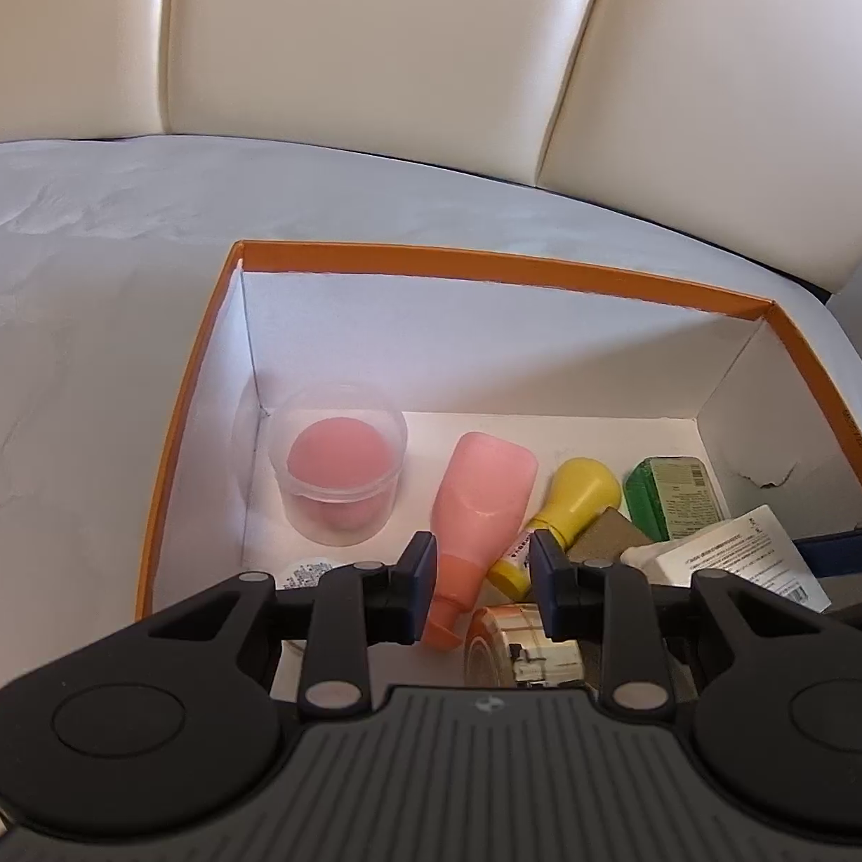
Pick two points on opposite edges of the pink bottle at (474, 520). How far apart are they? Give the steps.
True span ≈ 9.9 cm
Endpoints: (430, 646), (503, 440)
Apparent span = √((503 - 430)² + (646 - 440)²) = 219 px
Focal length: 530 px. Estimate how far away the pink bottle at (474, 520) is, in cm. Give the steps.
Depth = focal length · true span / apparent span = 530 · 9.9 / 219 = 24.0 cm
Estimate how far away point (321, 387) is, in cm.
23.6
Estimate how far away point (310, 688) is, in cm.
6.2
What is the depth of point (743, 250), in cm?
56.1
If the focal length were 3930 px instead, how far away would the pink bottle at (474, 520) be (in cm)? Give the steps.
Depth = focal length · true span / apparent span = 3930 · 9.9 / 219 = 177.7 cm
